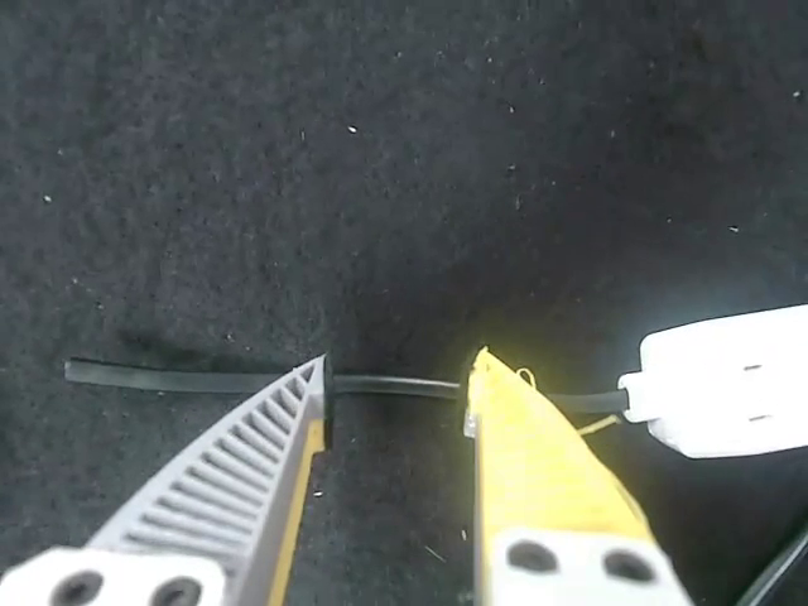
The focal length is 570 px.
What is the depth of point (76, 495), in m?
0.141
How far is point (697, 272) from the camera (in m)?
0.147
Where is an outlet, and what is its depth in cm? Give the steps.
Location: (739, 393)
Opposite edges: (709, 320), (729, 456)
Size in pixels = sqrt((729 - 709)^2 + (456 - 320)^2) = 137 px
Real size: about 3.1 cm
Depth = focal length * real size / size in pixels = 570 * 3.1 / 137 = 12.9 cm
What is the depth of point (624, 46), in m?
0.143
